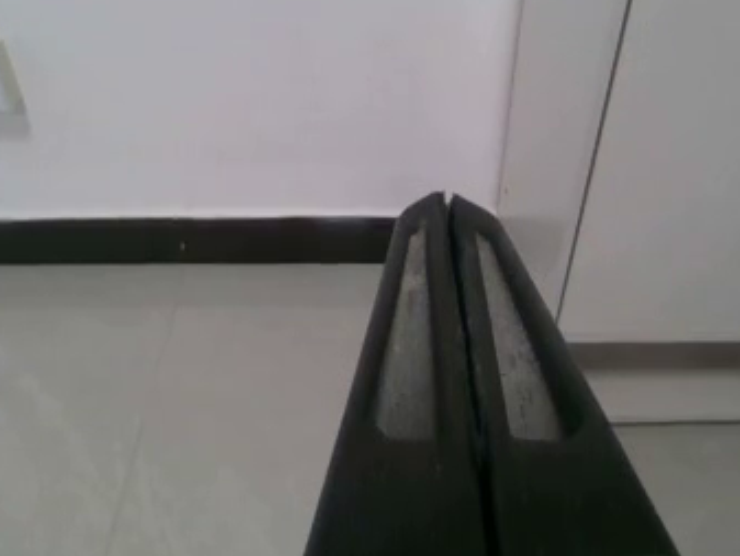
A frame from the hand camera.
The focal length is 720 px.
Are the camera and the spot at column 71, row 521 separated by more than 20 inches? yes
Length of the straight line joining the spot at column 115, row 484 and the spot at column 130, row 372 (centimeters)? 12.0 centimeters
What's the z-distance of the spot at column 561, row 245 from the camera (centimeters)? Somewhere near 53.1 centimeters.
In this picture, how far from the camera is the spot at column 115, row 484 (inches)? About 25.5 inches.
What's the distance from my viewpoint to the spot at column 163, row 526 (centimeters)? 62.1 centimeters.
